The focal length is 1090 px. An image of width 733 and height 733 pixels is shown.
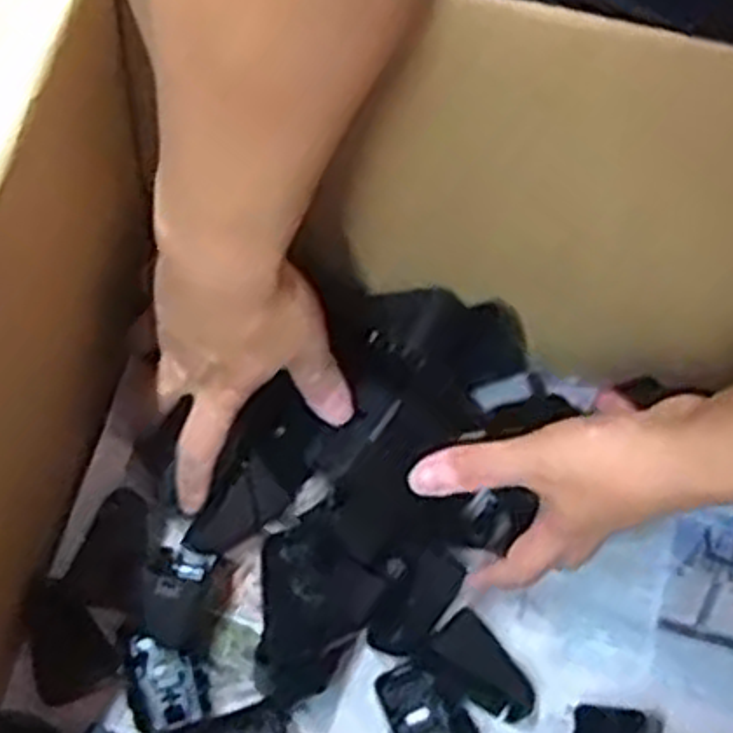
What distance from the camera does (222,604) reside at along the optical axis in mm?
632

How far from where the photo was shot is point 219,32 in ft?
1.18

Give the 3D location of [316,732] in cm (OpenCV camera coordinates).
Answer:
(-2.9, 21.0, 61.1)

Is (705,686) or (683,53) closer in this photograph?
(683,53)

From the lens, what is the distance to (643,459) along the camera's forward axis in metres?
0.51

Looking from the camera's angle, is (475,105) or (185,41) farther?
(475,105)

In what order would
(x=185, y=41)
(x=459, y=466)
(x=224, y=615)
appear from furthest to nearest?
(x=224, y=615) → (x=459, y=466) → (x=185, y=41)

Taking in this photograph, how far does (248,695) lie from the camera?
608 millimetres

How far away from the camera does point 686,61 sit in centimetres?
43.8

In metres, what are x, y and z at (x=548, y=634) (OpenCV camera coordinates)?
(0.107, 0.160, 0.648)

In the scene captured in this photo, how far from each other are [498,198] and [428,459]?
0.13m

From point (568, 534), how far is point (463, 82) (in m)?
0.23

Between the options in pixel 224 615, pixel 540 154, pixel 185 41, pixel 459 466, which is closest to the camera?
pixel 185 41

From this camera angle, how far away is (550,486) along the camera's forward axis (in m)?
0.54

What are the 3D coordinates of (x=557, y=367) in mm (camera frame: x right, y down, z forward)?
(116, 1, 679)

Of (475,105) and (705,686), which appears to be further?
(705,686)

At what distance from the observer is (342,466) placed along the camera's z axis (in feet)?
1.98

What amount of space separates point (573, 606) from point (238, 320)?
0.962ft

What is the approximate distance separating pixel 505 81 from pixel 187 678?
35.3 centimetres

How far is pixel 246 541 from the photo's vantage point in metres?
0.64

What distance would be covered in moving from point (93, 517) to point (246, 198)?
0.28 m

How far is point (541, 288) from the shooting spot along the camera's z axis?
1.976 ft
